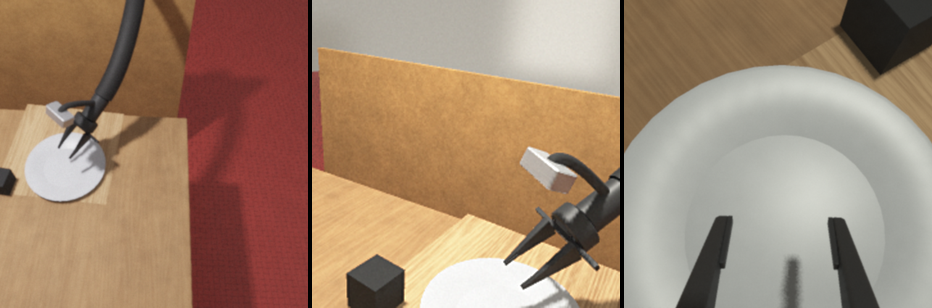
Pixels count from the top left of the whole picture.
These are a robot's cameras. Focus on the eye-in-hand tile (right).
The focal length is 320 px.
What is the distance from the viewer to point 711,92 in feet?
0.687

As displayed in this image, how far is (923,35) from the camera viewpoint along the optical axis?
8.38 inches

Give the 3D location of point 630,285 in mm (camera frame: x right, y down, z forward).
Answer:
(-78, 70, 176)

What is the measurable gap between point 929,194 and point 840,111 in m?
0.076

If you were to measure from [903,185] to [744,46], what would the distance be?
0.492 feet

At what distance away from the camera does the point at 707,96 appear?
209 millimetres

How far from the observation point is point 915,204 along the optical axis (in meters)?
0.197

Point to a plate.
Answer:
[781, 203]

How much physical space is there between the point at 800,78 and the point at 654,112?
0.101 meters

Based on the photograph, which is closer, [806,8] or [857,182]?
[857,182]

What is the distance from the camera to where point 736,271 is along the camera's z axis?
0.189m

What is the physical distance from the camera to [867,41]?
0.228 m

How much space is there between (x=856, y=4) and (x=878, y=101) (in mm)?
69

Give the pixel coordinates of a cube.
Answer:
(899, 13)

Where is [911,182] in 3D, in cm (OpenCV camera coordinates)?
(8.4, 1.8, 20.0)

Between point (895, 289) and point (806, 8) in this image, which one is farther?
point (806, 8)

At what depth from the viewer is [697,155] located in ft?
0.670

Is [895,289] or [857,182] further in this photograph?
[857,182]

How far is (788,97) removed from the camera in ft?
0.703
